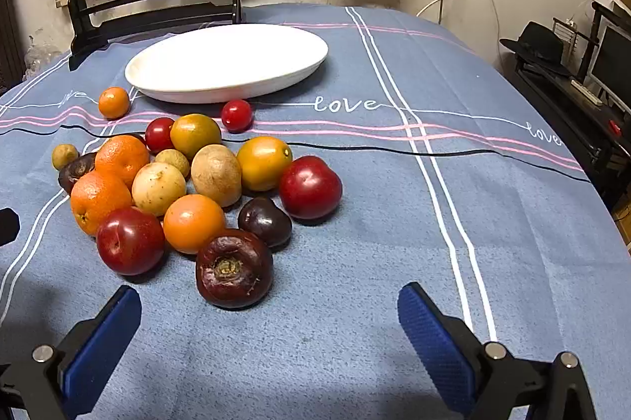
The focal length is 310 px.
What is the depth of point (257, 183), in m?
0.204
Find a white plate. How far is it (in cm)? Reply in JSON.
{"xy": [237, 60], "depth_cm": 39.1}
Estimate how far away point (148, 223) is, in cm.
16.3
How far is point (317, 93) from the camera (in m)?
0.314
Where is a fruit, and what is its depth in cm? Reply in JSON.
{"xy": [234, 261], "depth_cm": 15.2}
